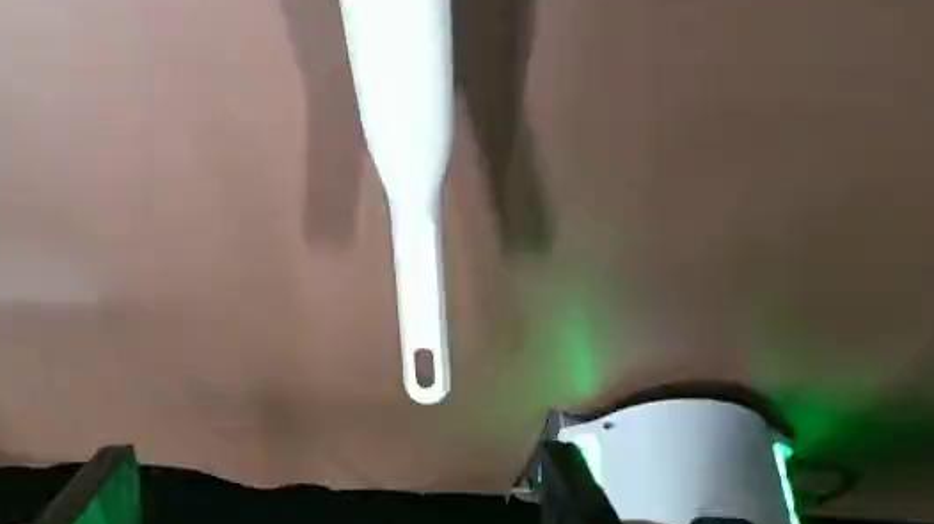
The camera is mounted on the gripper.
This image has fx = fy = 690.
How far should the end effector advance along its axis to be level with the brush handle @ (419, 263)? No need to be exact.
167 millimeters more.
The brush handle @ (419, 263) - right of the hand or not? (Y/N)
Y
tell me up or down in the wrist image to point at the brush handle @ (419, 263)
Up, in its own frame.
